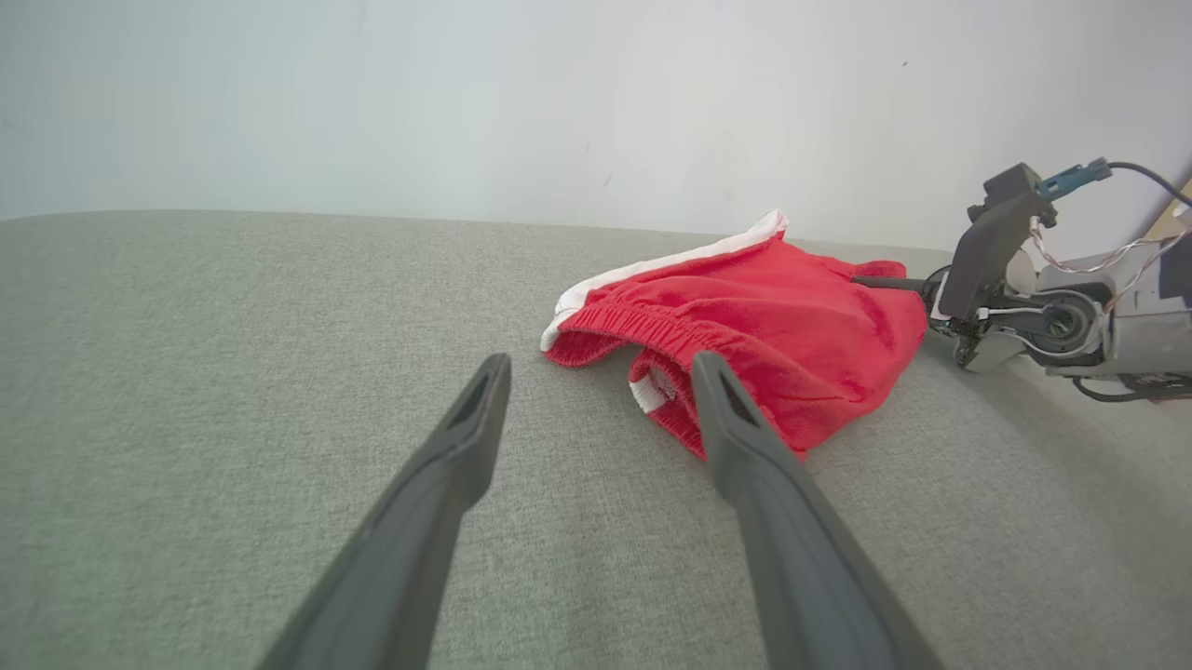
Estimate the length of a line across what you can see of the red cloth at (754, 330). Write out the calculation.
Physical size ≈ 13.1 cm
Endpoints: (649, 261), (872, 408)
Size in the image = sqrt((872 - 649)^2 + (408 - 261)^2) = 267 px
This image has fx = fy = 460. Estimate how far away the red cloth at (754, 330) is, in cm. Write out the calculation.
Depth = focal length * physical size / size in the image = 460 * 13.1 / 267 = 22.6 cm
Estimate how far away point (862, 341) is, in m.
0.238
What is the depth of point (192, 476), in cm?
15.1
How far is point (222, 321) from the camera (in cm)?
21.5
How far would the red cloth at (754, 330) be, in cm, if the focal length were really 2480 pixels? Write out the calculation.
Depth = focal length * physical size / size in the image = 2480 * 13.1 / 267 = 121.7 cm
